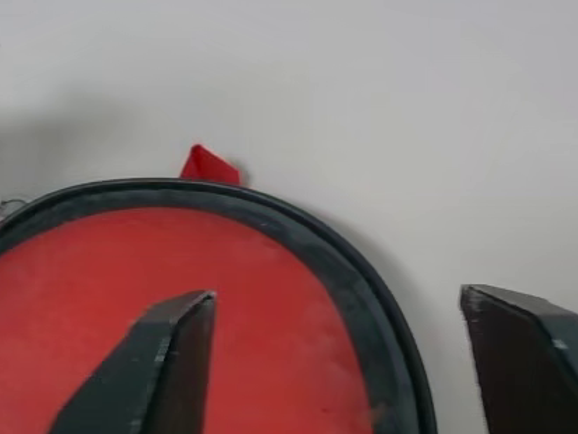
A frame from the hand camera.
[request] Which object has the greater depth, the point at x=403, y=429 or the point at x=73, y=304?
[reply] The point at x=73, y=304, by depth.
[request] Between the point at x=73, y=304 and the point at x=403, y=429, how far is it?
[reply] 0.11 m
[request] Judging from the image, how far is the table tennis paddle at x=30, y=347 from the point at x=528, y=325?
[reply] 0.15 m
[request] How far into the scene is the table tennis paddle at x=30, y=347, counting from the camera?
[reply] It's roughly 0.17 m from the lens.
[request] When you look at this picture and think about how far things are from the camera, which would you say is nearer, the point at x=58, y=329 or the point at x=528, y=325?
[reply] The point at x=528, y=325, I think.
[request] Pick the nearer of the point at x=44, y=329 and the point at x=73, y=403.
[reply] Looks like the point at x=73, y=403.
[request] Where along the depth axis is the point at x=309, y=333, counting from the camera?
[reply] 0.16 m from the camera.
